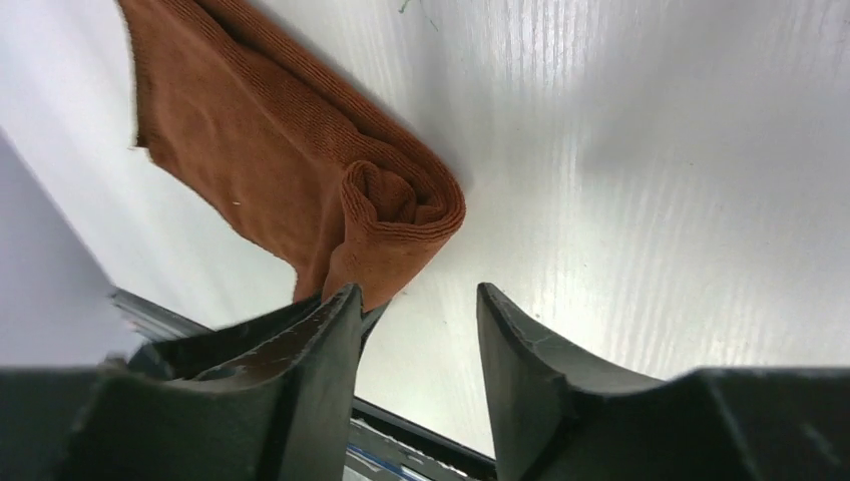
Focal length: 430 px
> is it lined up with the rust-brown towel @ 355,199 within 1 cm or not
no
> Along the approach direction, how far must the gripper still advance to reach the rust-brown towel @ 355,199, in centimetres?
5.4 cm
